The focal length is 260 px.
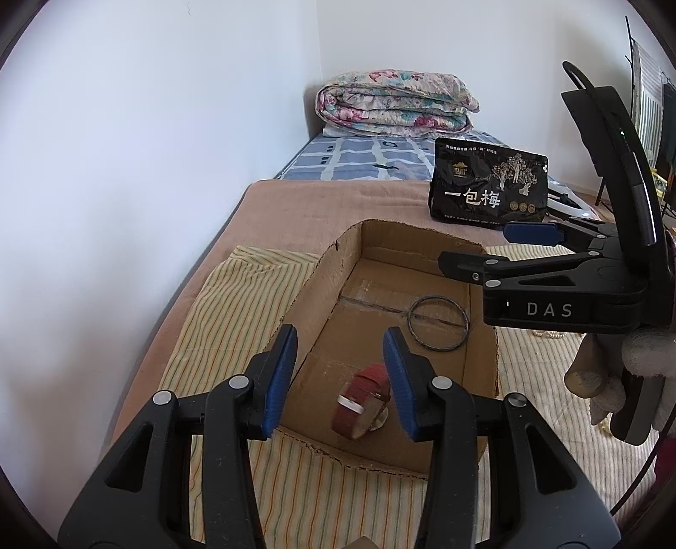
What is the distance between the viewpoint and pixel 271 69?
0.584m

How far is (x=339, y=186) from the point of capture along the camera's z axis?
0.564m

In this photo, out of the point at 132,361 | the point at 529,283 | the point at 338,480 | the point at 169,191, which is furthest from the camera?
the point at 169,191

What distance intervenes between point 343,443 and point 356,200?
44.0cm

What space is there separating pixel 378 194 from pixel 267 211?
231 millimetres

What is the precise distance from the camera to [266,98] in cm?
58.9

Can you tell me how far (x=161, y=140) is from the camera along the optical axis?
0.275 meters

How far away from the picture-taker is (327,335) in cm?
27.0

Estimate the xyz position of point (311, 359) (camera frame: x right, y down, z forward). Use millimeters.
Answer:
(-26, 84, 247)

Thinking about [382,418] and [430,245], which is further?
[430,245]

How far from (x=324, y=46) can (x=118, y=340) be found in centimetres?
167.2

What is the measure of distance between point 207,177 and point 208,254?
0.471 feet

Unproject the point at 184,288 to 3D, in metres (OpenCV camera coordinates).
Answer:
(-0.225, 0.022, 0.338)

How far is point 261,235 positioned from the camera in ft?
1.408

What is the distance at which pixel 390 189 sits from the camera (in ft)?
1.760

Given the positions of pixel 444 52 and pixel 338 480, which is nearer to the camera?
pixel 338 480

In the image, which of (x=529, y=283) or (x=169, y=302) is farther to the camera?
(x=169, y=302)

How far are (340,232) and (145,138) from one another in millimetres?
336

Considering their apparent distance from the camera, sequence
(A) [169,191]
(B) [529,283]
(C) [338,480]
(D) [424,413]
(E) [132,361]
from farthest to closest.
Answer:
1. (A) [169,191]
2. (E) [132,361]
3. (C) [338,480]
4. (B) [529,283]
5. (D) [424,413]

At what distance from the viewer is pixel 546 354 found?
221 millimetres

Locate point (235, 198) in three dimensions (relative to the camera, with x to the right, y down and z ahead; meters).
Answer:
(-0.220, -0.162, 0.517)

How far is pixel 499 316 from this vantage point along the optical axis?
3.96 inches

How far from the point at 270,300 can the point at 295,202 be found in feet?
0.889
